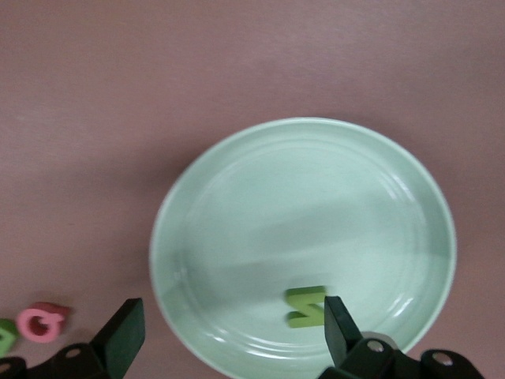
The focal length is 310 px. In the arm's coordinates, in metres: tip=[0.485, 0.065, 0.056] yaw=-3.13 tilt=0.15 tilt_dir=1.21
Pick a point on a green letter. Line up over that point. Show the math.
Green letter: pixel (306, 305)
Spot straight below the gripper: (242, 252)
Offset right in the picture ≈ 0.048 m
Offset up in the picture ≈ -0.042 m
Picture right, in the arm's axes = (cos(yaw), sin(yaw)) = (cos(-3.13), sin(-3.13)) = (-1.000, -0.012)
Picture up, in the arm's axes = (-sin(yaw), cos(yaw)) = (0.012, -1.000)
Move = offset right · picture right + offset up · picture up = 0.048 · (-1.000, -0.012) + (-0.042) · (0.012, -1.000) = (-0.049, 0.041) m
Goal = tip + move = (0.485, 0.065) + (-0.049, 0.041) = (0.436, 0.106) m
Length of the move = √((-0.049)² + 0.041²) = 0.064 m
Lined up to begin with (within 0.02 m)? 0.064 ≥ 0.02, so no
